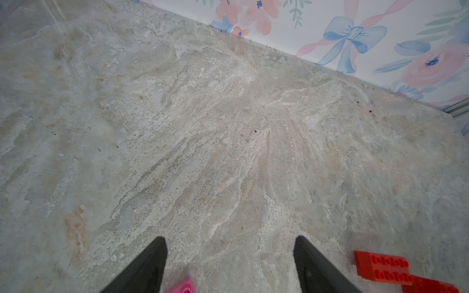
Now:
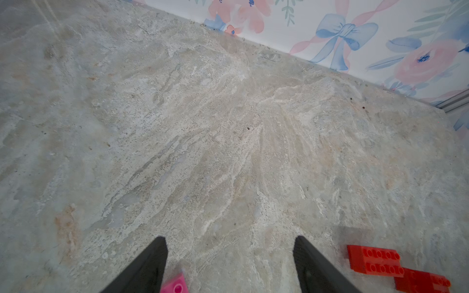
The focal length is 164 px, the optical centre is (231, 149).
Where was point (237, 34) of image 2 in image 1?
[243, 36]
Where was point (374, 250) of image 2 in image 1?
[382, 257]
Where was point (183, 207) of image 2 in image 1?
[191, 210]
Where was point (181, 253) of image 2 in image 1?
[189, 256]
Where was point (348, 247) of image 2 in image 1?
[355, 253]
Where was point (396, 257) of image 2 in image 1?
[405, 265]
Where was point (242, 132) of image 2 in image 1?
[249, 135]
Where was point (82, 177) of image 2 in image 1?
[91, 178]
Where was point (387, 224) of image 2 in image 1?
[394, 230]
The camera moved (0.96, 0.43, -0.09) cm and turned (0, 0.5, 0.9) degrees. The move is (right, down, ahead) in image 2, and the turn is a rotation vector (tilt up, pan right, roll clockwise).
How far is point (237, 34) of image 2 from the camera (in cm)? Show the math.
Match in image 1: (243, 36)
Lens distortion: small, but non-square pixels can throw off triangulation
Depth ≈ 41.0 cm
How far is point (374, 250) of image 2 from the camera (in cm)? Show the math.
Match in image 1: (382, 257)
Lens distortion: small, but non-square pixels can throw off triangulation
Depth ≈ 23.2 cm
